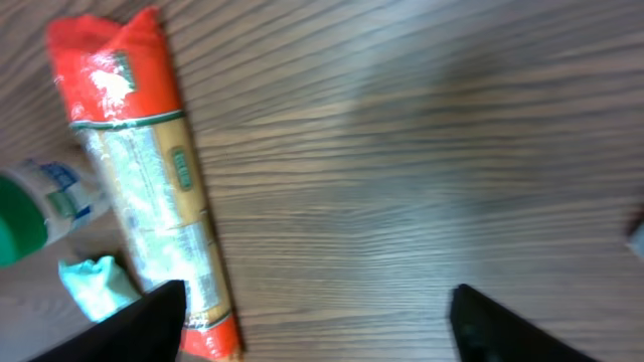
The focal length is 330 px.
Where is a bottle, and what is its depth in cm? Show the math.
Position in the image: (54, 199)
Endpoints: (18, 163), (58, 239)
Apparent size = sqrt((58 - 18)**2 + (239 - 163)**2) = 86 px
Real size ~ 6.2 cm
Distance from the camera = focal length * real size / apparent size = 330 * 6.2 / 86 = 23.8 cm
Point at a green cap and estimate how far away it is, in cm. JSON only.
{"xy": [23, 229], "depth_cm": 22.3}
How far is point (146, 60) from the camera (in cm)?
20.0
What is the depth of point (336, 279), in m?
0.253
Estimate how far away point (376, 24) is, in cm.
17.2
